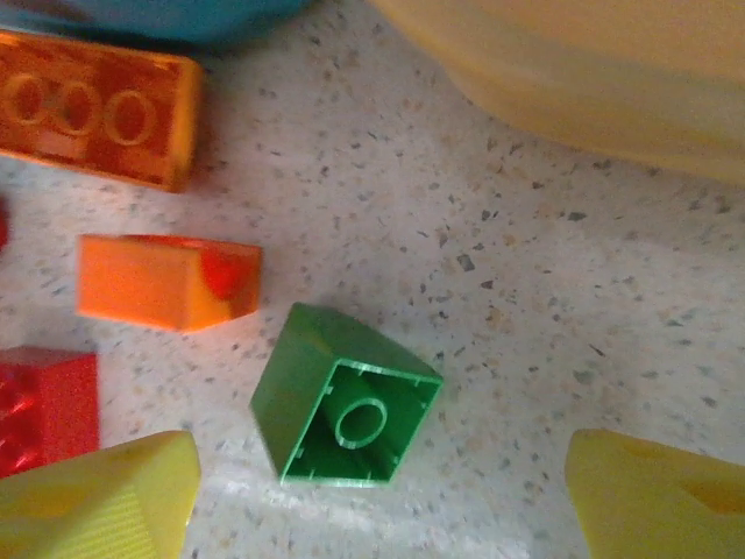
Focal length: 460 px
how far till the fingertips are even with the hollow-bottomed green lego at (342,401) 13 millimeters
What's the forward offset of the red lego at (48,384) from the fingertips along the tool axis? 35 millimeters
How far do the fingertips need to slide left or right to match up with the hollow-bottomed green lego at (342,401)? 9 millimeters to the left
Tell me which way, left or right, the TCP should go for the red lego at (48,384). Left
